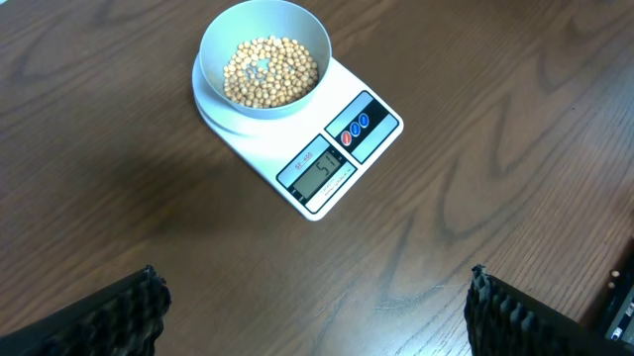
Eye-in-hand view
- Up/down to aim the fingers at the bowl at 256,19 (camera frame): Up
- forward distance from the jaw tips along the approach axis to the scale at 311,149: 24.5 cm
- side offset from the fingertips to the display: Right 0.9 cm
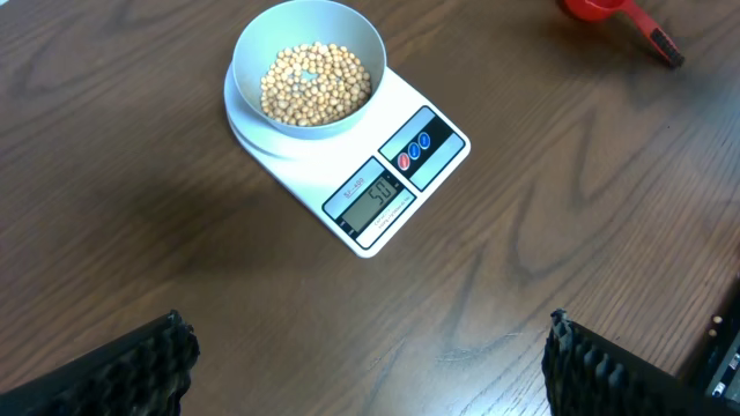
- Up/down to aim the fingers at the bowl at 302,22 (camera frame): Up
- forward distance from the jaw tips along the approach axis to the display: 23.3 cm
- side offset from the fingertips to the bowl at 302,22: Left 6.1 cm
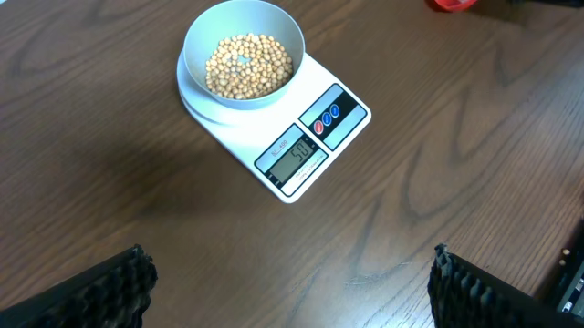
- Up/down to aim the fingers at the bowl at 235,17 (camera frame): Up
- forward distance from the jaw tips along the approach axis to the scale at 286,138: 24.5 cm
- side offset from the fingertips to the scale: Left 0.8 cm
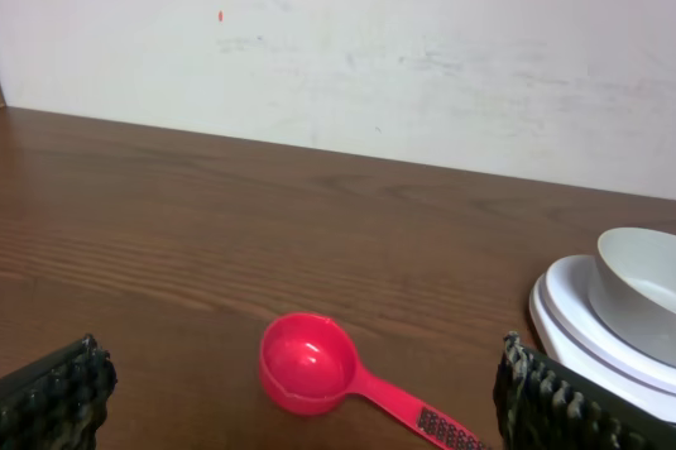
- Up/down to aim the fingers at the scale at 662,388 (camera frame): Down
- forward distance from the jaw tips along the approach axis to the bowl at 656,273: 21.2 cm
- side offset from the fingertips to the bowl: Right 28.7 cm
